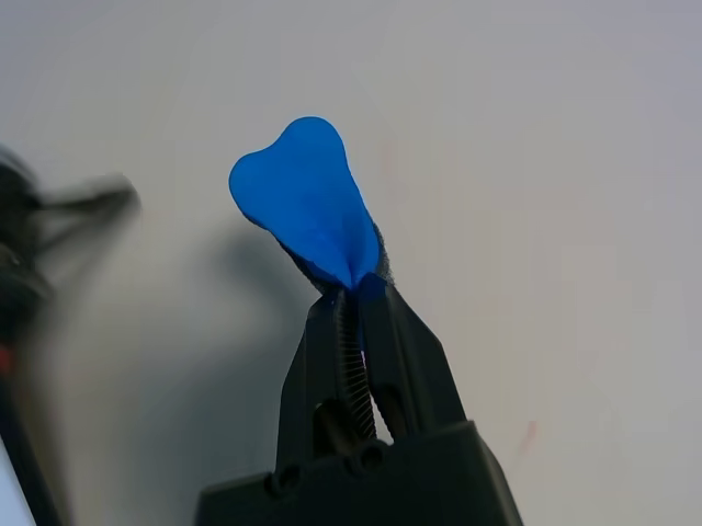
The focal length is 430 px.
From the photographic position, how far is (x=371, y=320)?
102 mm

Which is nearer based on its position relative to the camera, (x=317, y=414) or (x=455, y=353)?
(x=317, y=414)

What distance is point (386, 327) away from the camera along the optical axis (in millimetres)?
96

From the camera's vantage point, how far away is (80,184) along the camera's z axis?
21.1 centimetres

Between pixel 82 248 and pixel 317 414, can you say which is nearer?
pixel 317 414

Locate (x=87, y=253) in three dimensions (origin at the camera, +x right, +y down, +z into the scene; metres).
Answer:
(-0.123, -0.004, 0.204)

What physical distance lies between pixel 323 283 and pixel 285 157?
3.7 centimetres

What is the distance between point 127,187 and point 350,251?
14.6 cm

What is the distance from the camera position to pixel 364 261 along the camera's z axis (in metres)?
0.12

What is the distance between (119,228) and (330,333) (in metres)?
0.15

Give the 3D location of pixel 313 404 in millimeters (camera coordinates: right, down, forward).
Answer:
(-6, 29, 87)

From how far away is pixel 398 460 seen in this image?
63 millimetres

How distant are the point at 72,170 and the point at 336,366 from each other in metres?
0.19

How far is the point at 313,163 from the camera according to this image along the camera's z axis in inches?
4.84

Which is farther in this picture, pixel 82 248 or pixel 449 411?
pixel 82 248

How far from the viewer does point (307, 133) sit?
12.3cm

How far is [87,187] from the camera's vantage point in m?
0.21
